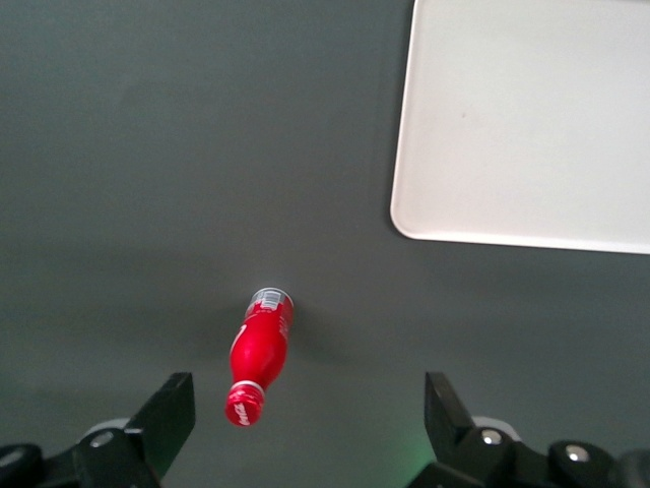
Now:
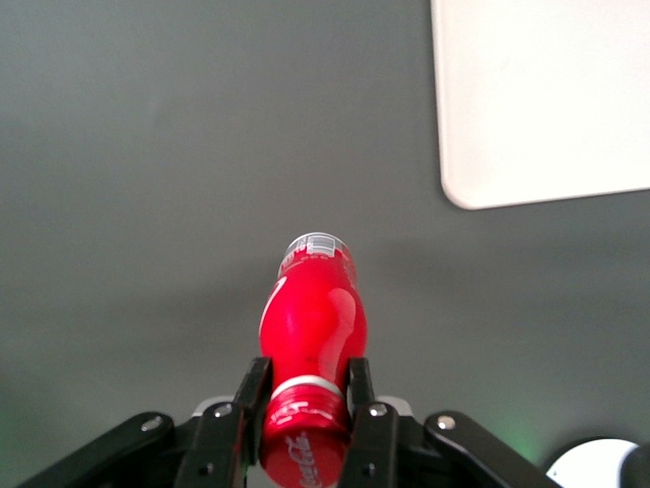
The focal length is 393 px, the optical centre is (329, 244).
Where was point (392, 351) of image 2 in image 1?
[322, 348]
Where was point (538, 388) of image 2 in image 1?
hidden
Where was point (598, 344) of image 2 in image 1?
[500, 371]
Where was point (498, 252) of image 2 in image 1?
[427, 279]
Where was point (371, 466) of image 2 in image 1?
on the gripper
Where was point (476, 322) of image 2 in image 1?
[399, 336]
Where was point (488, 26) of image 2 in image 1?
[450, 84]
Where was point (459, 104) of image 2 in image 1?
[415, 146]
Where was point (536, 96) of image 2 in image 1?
[482, 151]
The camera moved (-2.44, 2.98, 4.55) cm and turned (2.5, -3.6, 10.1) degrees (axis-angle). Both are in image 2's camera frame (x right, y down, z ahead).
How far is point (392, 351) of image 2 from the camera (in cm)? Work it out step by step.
Match in image 1: (322, 348)
Lens distortion: small
With the camera's turn undone = (322, 348) rotated by (-2.5, 3.6, -10.1) degrees = (367, 364)
Disparity in x = 367 − 392 = -25 px
Pixels from centre = 367 − 329 = 38 px
Depth = (focal length × move right − pixels from centre × move ahead) ÷ disparity = (393 × (-2.44) − 38 × 4.55) ÷ (-25) = (-958.92 − 172.9) ÷ (-25) = -1131.82 ÷ (-25) = 45.3 cm
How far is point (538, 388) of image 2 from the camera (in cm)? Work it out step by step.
Match in image 1: hidden, so can't triangulate
Depth ≈ 46.5 cm
